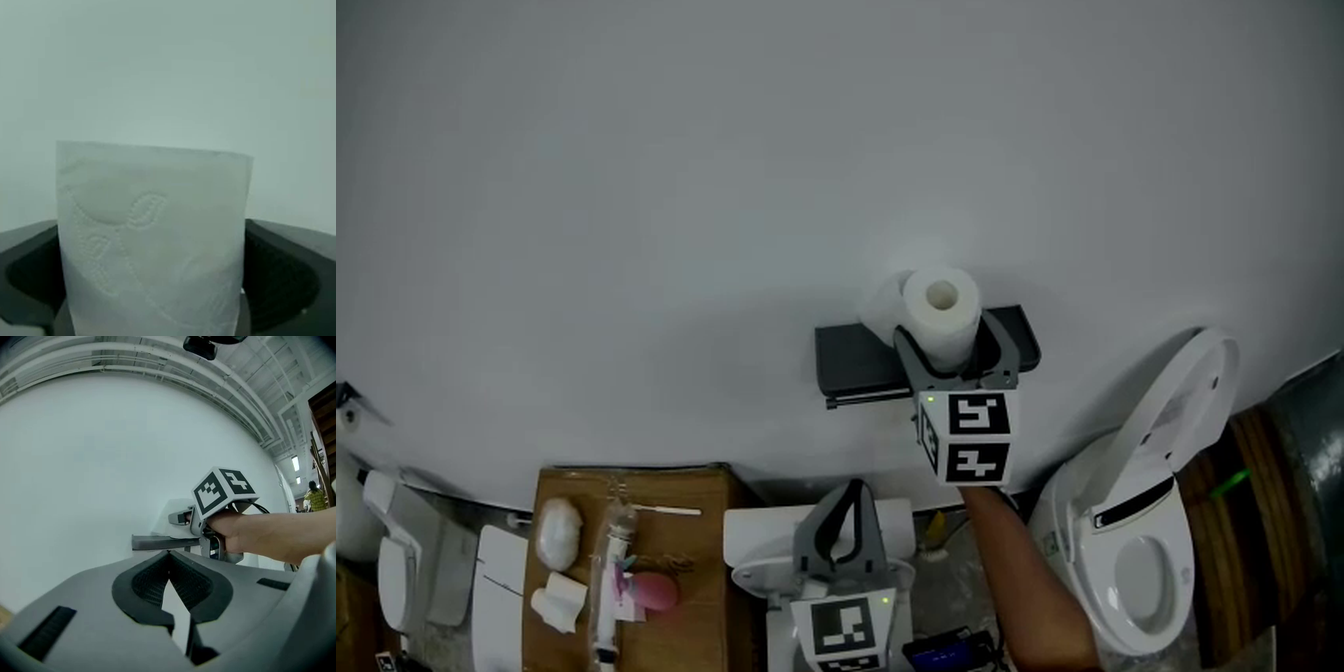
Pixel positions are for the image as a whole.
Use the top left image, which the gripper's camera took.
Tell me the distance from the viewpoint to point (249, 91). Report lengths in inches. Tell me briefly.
Somewhere near 7.7 in.
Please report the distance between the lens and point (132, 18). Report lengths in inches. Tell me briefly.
About 8.9 in.
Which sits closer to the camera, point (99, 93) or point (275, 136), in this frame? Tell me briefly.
Point (275, 136) is the nearer one.
